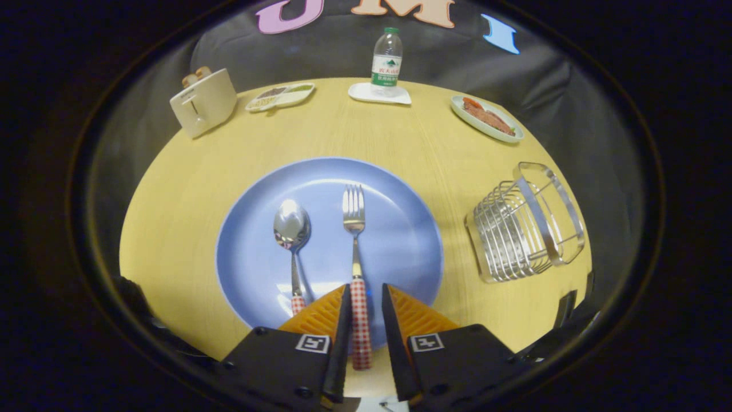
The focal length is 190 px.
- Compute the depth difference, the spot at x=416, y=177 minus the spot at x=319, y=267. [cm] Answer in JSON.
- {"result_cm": 7.1}
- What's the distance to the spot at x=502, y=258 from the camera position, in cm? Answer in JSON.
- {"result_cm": 15.3}
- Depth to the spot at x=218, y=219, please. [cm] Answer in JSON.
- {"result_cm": 18.7}
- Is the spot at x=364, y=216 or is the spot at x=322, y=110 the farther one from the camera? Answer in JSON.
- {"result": "spot at x=322, y=110"}
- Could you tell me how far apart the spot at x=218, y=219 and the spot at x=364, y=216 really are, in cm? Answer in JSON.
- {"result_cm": 19.2}
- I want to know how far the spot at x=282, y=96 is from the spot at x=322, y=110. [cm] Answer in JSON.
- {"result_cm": 14.2}
